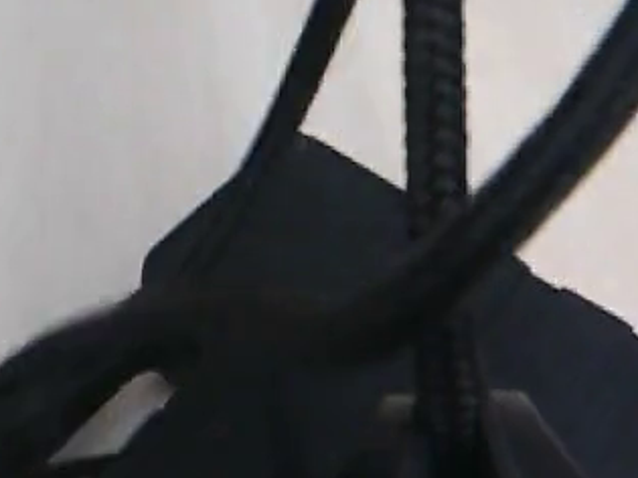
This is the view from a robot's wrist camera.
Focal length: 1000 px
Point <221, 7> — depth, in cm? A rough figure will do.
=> 49 centimeters.
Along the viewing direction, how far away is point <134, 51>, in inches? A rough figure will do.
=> 18 inches.
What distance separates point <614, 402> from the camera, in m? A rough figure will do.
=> 0.29 meters.
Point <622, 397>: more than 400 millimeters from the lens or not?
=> No.
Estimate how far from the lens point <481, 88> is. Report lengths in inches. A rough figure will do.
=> 18 inches.
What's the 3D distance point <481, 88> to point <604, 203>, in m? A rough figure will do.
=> 0.08 meters.
